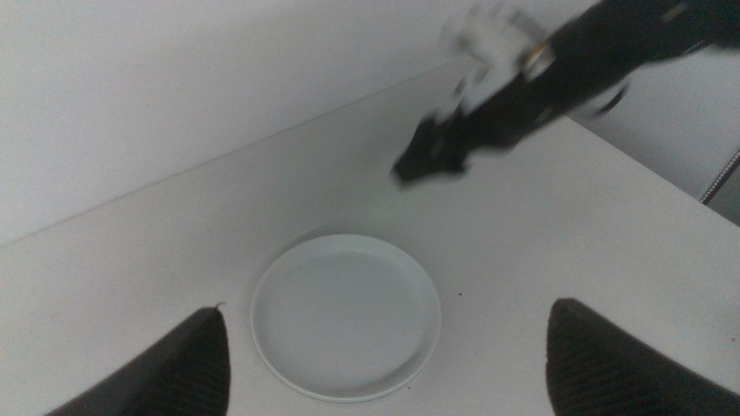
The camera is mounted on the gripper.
[INFO] the bowl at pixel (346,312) left or right of hand: Left
[INFO] tool tip to the bowl along axis: 14.5 inches
